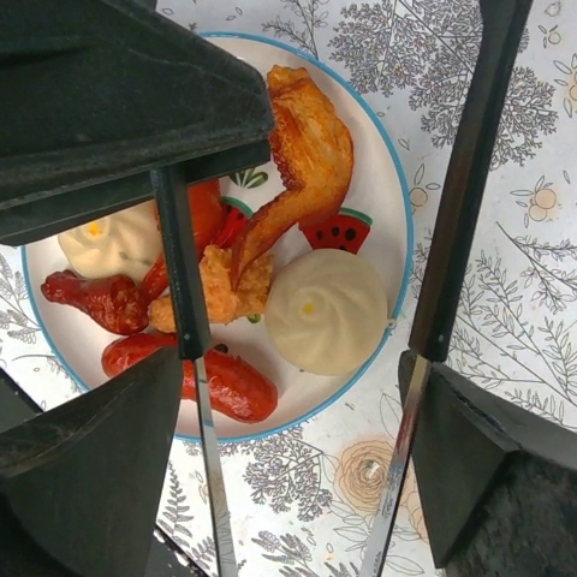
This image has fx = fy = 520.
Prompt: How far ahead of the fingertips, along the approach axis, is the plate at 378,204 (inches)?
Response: 4.5 in.

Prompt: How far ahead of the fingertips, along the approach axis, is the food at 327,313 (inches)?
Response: 2.2 in.

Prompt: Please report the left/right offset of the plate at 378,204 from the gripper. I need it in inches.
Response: Maybe 1.7 in right.

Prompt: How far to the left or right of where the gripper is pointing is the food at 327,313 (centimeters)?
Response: Estimate: 1.6 cm right.

